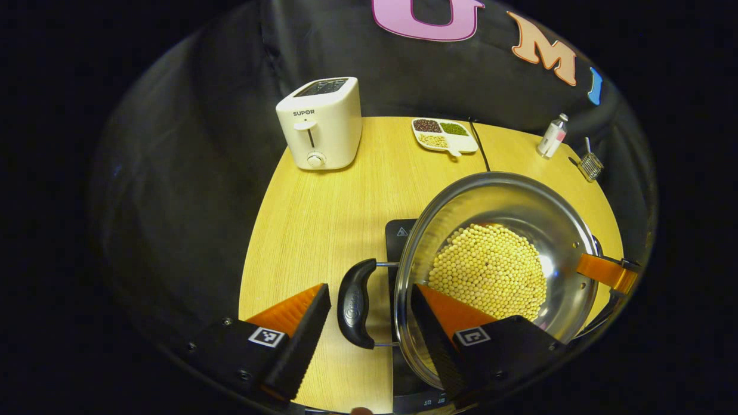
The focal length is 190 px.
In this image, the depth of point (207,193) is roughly 11.2 in.
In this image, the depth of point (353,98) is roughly 12.0 in.
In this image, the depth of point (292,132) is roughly 10.9 in.
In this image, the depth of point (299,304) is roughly 4.2 in.
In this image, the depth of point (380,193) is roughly 12.6 in.
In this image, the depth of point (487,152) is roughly 15.5 in.
